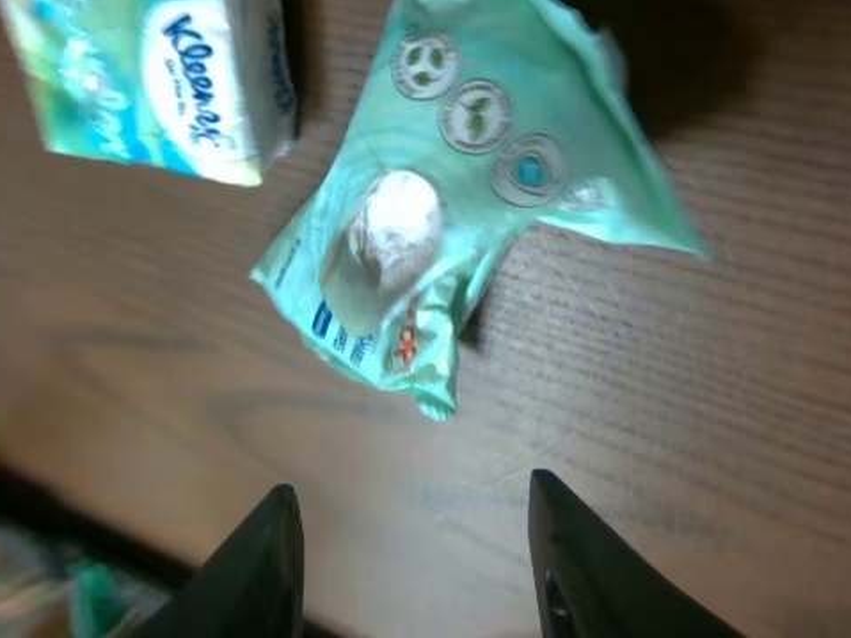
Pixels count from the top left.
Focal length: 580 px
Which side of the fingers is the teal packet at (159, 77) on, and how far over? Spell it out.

Fifty-seven millimetres left

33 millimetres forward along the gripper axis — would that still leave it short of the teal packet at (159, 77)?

Yes

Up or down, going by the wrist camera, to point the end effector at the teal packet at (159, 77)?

Up

